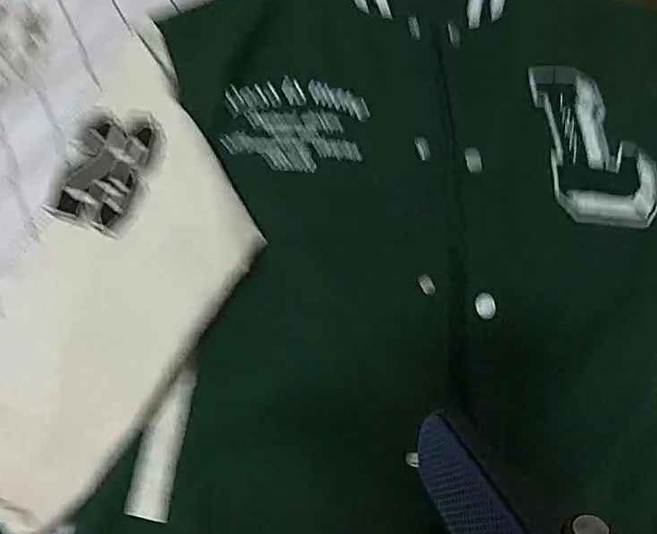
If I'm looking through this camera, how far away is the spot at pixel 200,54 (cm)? Around 45.3 cm
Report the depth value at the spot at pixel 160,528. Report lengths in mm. Around 324 mm
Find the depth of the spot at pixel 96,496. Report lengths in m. Around 0.331 m
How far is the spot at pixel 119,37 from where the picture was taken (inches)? Around 19.3 in
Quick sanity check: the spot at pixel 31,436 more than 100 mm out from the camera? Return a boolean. True
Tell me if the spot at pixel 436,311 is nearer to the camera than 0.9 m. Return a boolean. True
